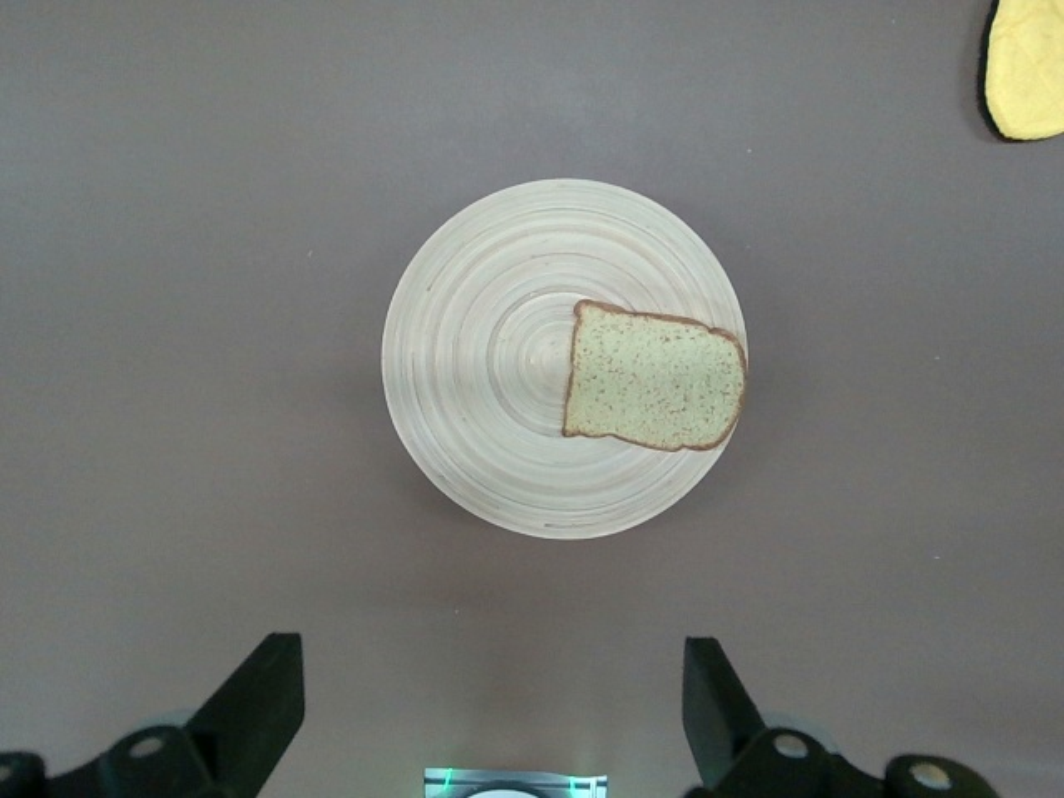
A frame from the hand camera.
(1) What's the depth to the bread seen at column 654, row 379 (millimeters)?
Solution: The depth is 521 millimeters.
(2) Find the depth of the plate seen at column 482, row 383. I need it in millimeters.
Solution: The camera is 558 millimeters from the plate seen at column 482, row 383.
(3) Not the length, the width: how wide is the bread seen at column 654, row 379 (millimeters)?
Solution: Somewhere near 139 millimeters.
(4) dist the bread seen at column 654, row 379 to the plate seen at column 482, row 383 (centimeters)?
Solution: It comes to 14.6 centimeters.
